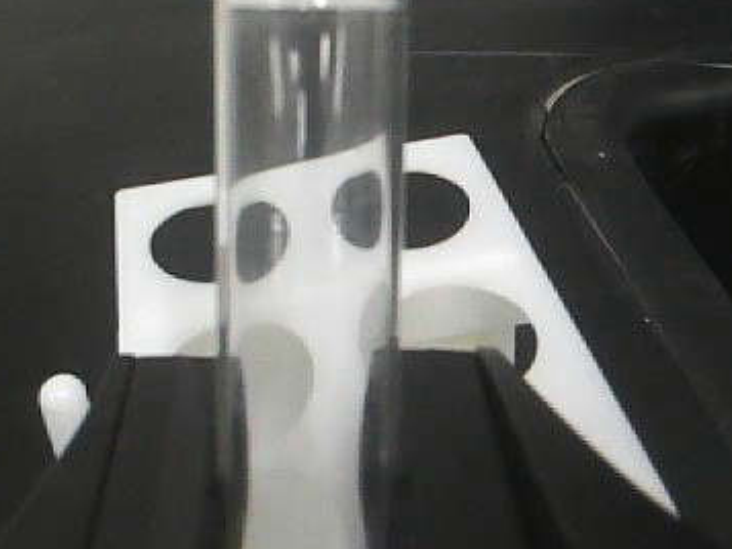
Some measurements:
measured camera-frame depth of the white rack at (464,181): 26.4 cm
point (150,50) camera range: 40.6 cm
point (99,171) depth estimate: 34.6 cm
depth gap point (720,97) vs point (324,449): 26.5 cm
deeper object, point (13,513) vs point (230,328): point (13,513)
